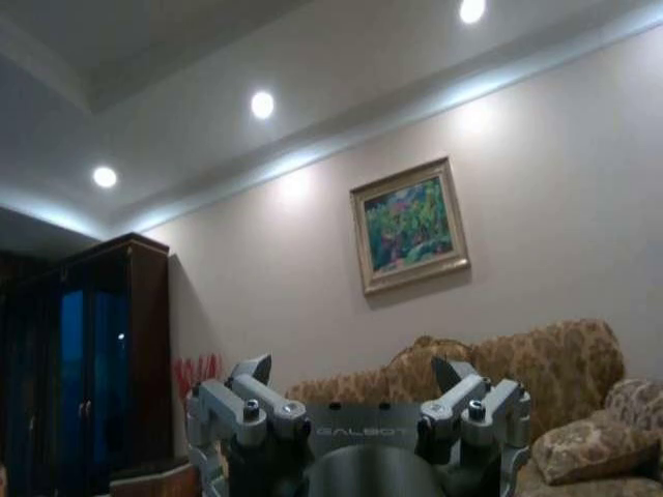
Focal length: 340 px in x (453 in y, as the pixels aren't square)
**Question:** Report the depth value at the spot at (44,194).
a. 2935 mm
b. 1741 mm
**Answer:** a

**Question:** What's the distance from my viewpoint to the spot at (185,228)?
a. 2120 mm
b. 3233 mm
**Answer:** b

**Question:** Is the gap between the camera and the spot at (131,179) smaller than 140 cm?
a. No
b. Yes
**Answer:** a

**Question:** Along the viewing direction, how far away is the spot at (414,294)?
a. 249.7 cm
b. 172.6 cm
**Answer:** a

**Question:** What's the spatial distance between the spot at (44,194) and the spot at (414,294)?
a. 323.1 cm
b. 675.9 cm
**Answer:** a

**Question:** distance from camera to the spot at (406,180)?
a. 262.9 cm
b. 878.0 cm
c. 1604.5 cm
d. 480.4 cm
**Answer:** a

